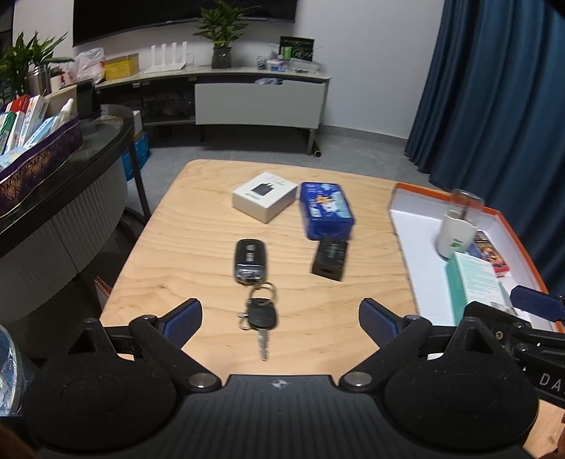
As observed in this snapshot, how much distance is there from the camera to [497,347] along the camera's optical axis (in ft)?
0.210

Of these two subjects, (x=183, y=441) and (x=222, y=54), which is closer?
(x=183, y=441)

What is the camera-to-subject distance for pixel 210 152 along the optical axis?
1.265 metres

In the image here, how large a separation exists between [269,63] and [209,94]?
347 millimetres

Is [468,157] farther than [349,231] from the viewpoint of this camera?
Yes

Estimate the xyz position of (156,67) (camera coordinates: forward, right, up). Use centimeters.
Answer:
(109.0, -69.5, 95.7)

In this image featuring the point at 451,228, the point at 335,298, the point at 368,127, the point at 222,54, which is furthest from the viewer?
the point at 368,127

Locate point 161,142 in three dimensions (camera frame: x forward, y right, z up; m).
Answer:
(1.315, -0.688, 0.564)

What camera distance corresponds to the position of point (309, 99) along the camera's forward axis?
3.510 feet

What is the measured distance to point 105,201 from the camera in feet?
1.457

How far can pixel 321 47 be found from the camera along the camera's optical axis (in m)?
1.207

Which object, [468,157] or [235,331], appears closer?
[235,331]

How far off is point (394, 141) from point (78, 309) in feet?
6.350

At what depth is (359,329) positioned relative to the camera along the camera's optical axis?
232mm

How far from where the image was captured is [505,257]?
32.3 cm

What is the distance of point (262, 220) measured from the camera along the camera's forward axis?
0.329 metres

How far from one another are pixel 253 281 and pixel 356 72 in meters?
1.574

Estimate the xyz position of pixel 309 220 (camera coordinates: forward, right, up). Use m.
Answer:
(0.303, 0.031, 0.025)

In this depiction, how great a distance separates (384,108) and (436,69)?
46.2cm

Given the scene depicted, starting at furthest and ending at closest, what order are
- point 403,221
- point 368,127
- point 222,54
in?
point 368,127 → point 222,54 → point 403,221

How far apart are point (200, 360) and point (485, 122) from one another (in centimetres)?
146.1

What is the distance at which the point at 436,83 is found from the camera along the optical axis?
114.6 cm

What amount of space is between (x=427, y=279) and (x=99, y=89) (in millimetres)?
1516
